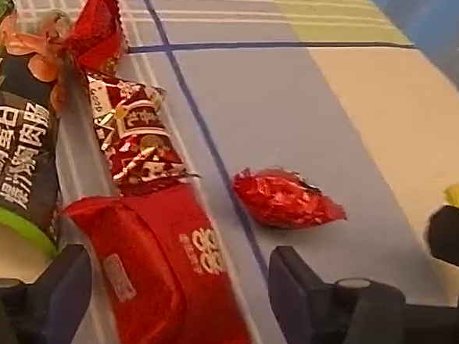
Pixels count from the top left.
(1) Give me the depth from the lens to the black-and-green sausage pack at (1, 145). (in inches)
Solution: ~6.9 inches
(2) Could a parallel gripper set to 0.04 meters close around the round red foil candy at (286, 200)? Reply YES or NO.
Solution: YES
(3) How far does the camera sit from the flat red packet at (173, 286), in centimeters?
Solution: ~15.3 centimeters
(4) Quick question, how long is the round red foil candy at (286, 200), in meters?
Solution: ~0.034 meters
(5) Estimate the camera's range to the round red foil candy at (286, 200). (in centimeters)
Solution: ~19.6 centimeters
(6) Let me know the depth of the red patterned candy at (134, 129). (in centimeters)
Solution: ~19.8 centimeters
